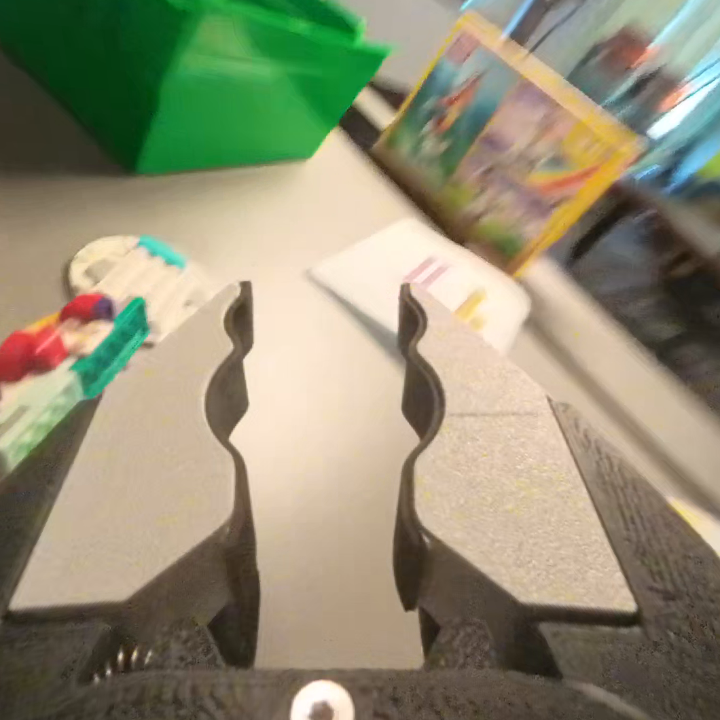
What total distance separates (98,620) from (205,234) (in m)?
0.255

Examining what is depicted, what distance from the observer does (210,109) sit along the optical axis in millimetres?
290

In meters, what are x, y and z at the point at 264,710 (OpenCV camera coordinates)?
(-0.009, 0.032, 0.052)

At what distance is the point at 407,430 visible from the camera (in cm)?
27.3

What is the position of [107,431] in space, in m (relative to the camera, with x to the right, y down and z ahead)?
(-0.041, 0.011, 0.086)

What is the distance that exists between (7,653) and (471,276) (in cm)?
40.0

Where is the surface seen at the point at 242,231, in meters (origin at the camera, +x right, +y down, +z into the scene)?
(-0.069, -0.076, 0.313)

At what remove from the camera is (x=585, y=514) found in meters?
0.077

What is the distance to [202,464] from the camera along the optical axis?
8.1 centimetres

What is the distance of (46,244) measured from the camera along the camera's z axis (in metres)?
0.220

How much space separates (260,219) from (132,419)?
0.265 m

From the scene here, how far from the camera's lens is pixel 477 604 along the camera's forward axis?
0.069 m

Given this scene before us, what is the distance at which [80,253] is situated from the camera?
0.221m

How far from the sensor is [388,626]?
0.634 ft

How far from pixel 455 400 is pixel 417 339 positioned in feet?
0.062

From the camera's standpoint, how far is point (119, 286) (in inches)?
8.58
